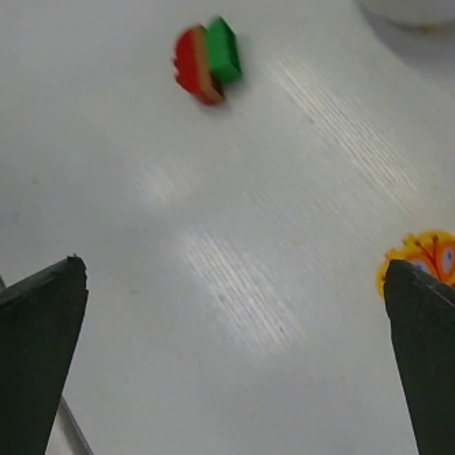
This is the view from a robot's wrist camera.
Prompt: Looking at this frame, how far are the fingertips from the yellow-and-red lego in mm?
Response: 242 millimeters

